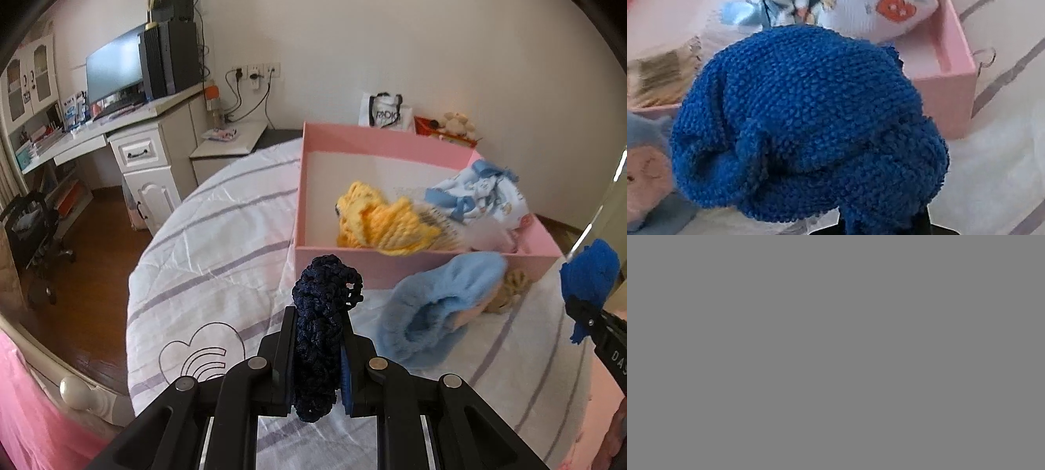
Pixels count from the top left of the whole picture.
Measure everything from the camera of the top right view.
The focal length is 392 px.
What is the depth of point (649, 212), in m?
0.176
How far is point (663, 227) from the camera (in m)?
0.178
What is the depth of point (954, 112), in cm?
19.7
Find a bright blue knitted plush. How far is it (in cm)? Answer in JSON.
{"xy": [809, 122], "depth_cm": 7.6}
